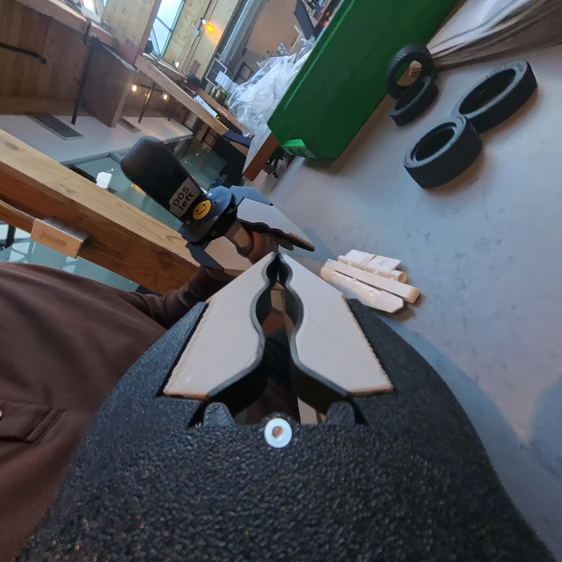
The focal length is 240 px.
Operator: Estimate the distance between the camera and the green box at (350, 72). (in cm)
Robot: 30.3 centimeters.
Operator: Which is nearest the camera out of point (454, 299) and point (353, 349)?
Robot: Point (353, 349).
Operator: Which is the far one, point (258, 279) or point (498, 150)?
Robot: Point (498, 150).
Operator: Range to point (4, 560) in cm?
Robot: 13.8 centimeters.
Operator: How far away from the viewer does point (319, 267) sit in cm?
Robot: 25.1 centimeters.
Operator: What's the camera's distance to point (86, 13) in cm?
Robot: 333.9 centimeters.
